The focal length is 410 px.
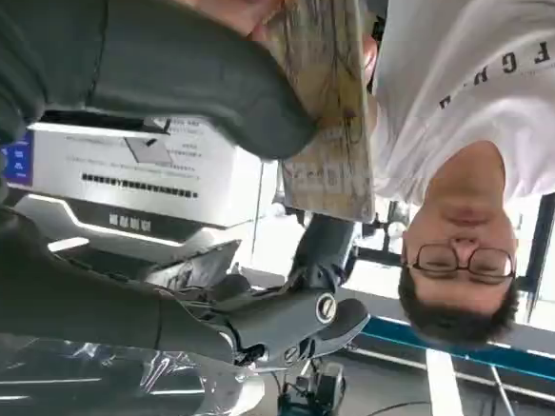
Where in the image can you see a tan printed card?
[328,94]

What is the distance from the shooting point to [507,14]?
668 millimetres

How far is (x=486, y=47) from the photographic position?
2.275ft

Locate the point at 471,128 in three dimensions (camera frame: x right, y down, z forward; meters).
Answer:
(0.333, -0.136, 0.698)

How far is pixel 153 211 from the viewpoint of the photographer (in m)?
5.139

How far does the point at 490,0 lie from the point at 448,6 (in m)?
0.065

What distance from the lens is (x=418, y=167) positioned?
754 millimetres

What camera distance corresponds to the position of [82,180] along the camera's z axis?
17.514 feet

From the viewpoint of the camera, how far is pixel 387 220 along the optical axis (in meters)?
1.796

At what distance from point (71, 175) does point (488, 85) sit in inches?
219.30

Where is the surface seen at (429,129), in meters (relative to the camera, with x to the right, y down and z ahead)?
(0.276, -0.141, 0.740)

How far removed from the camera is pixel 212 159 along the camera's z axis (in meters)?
4.953

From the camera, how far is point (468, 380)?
361.7cm

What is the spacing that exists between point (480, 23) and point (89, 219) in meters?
5.360
